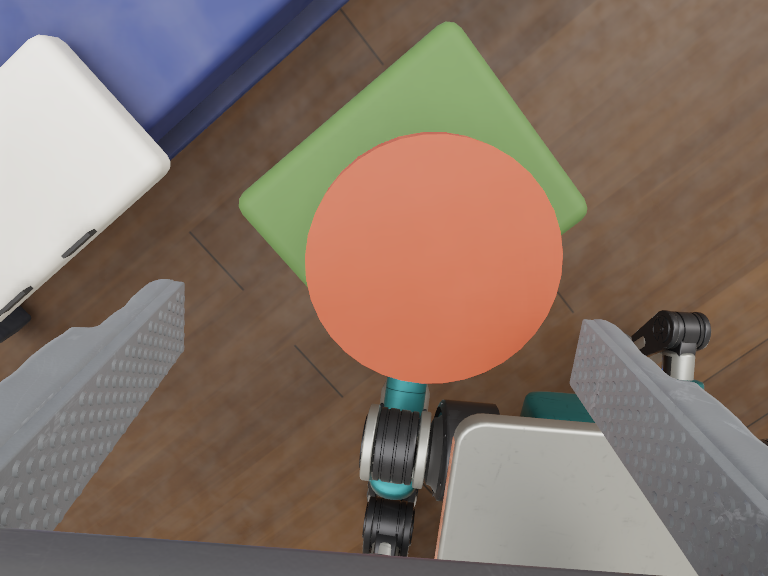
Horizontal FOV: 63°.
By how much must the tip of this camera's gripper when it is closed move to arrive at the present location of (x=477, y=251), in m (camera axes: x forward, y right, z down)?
(0.002, 0.031, -0.027)

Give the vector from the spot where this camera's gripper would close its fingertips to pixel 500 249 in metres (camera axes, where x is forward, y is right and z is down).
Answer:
(0.002, 0.039, -0.028)

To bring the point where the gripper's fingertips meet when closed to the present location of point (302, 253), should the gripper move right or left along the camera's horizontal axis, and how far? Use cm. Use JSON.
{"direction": "left", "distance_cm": 4.1}

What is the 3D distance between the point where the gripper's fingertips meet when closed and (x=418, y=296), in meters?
0.018

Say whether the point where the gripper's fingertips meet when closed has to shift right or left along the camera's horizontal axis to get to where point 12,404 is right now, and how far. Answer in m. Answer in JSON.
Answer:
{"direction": "left", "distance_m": 0.069}

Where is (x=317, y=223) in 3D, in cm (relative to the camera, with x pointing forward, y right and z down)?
(20.6, -2.2, -2.1)

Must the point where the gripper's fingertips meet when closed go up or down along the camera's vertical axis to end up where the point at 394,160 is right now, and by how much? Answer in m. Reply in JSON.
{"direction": "up", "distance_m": 0.056}

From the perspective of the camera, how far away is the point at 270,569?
0.071 m

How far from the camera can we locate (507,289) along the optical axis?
0.214 metres

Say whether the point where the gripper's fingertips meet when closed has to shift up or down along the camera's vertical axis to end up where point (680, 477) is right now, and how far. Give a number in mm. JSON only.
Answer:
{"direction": "down", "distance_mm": 26}

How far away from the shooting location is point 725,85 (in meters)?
1.060

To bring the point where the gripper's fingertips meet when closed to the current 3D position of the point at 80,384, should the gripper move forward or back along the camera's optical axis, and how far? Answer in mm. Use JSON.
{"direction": "back", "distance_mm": 78}

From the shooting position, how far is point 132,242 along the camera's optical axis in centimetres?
112.4

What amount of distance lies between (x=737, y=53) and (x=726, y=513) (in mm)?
1143

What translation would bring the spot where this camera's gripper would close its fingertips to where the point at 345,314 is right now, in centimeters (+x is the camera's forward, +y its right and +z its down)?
(0.8, -1.3, -0.6)

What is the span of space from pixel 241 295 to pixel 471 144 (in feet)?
3.284

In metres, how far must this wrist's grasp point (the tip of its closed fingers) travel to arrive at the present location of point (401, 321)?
0.011

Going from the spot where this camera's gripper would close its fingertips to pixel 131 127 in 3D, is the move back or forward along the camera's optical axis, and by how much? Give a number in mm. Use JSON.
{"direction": "forward", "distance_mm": 124}

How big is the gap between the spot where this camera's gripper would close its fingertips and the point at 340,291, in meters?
0.021

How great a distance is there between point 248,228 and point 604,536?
0.743m
